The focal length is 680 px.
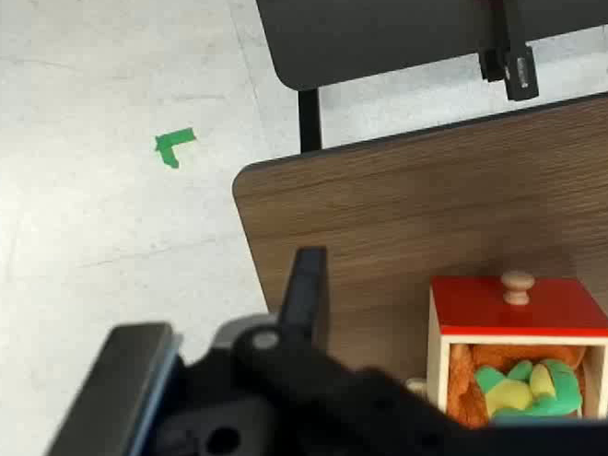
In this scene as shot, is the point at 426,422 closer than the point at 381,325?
Yes

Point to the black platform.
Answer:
(372, 1)

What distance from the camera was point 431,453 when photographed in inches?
3.19

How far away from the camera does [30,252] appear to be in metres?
1.527

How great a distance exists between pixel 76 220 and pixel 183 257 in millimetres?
230

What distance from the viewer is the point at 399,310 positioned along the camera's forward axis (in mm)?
547

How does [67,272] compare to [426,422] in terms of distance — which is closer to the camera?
[426,422]

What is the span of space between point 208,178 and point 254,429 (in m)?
1.306

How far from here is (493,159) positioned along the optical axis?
1.601ft

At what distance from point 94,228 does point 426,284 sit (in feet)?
3.570

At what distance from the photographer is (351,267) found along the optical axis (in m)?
0.540

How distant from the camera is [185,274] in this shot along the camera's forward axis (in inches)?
59.00

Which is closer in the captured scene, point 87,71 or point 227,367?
point 227,367

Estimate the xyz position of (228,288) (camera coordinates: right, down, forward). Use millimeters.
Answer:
(-159, 130, 1498)

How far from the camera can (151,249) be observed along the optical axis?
4.874 feet

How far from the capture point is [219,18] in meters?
1.273

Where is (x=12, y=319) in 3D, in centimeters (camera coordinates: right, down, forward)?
(-62.7, 19.7, 159.7)

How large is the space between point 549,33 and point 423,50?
0.089 metres
